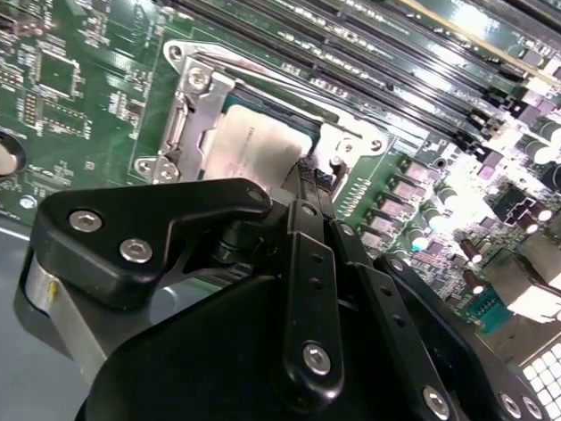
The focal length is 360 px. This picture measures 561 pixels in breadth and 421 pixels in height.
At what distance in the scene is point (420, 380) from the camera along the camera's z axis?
0.222 feet

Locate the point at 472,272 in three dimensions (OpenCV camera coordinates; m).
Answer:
(0.105, 0.034, 0.192)

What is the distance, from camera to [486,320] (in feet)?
0.662

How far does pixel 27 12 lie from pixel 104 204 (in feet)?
0.377

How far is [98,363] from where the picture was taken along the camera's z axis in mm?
63

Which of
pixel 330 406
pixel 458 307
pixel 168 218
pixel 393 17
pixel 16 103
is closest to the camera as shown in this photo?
pixel 330 406

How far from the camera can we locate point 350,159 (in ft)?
0.521

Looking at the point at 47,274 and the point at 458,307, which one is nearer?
the point at 47,274

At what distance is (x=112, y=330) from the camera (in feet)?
0.217

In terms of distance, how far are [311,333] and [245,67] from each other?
0.368 ft

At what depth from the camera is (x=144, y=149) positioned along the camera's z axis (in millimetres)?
165

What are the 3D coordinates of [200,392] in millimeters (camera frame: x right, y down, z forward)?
(-13, 29, 56)

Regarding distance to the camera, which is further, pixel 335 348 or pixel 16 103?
pixel 16 103

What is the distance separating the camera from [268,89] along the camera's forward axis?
146mm

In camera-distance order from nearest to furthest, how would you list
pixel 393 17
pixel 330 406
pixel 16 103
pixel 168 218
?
pixel 330 406, pixel 168 218, pixel 393 17, pixel 16 103

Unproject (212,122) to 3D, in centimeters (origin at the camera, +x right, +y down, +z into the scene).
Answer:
(-2.9, -3.7, 15.0)

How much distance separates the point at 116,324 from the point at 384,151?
13.1 cm

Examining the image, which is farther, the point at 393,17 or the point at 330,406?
the point at 393,17

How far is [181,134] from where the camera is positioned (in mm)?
155

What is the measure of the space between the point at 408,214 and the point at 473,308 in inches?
3.08

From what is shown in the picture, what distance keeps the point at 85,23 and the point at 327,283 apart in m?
0.139

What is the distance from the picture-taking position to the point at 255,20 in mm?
134

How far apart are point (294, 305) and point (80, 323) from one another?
1.62 inches
